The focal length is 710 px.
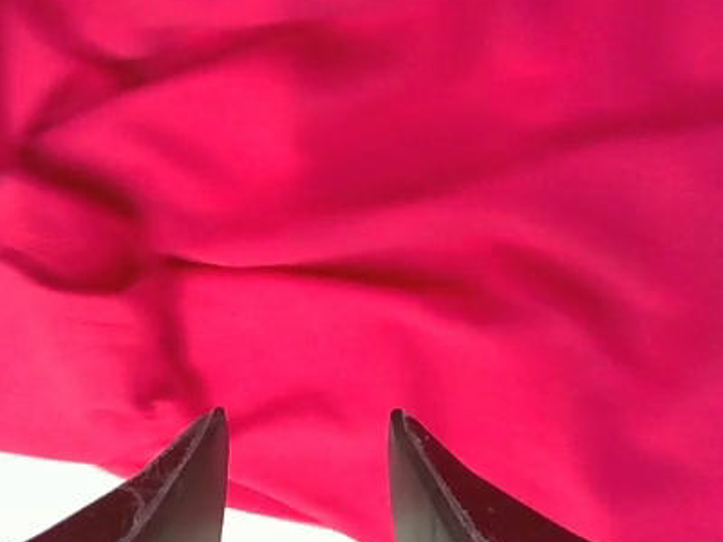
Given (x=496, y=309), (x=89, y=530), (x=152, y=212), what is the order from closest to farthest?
(x=89, y=530) → (x=496, y=309) → (x=152, y=212)

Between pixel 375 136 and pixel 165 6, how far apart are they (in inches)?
2.77

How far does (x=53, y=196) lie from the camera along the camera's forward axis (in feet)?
0.744

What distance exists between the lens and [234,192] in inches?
8.56

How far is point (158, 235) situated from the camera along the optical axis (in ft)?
0.751

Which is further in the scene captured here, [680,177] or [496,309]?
[496,309]

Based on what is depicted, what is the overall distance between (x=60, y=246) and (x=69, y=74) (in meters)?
0.055

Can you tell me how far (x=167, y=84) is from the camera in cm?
21.0

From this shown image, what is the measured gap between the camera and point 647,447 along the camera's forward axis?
7.70 inches

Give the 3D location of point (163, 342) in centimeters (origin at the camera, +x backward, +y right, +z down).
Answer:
(-24.0, -6.9, 2.5)

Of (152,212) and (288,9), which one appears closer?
(288,9)

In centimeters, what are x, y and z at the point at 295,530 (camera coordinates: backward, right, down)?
(-24.9, -2.4, 9.5)

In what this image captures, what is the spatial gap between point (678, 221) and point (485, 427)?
76 millimetres

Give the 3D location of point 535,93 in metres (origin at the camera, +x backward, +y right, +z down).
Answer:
(-0.189, 0.044, -0.045)

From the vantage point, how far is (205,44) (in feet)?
0.682

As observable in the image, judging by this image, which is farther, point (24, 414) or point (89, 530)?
point (24, 414)

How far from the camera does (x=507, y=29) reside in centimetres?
18.7

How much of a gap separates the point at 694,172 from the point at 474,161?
0.054 m

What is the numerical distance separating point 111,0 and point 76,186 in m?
0.058

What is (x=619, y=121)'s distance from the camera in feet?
0.606

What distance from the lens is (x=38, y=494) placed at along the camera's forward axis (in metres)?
0.293

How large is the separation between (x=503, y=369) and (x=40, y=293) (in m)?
0.155

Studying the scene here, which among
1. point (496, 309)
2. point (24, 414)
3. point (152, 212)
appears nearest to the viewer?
point (496, 309)
